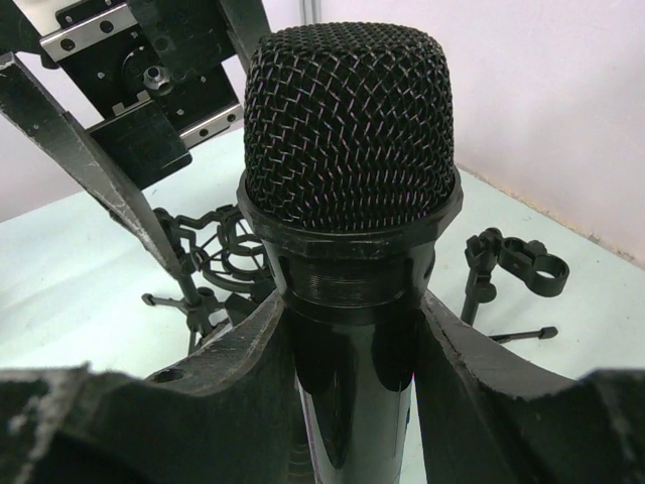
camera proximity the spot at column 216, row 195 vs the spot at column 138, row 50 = The spot at column 138, row 50.
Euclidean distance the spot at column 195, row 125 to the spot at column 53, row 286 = 455 millimetres.
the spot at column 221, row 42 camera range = 242 millimetres.
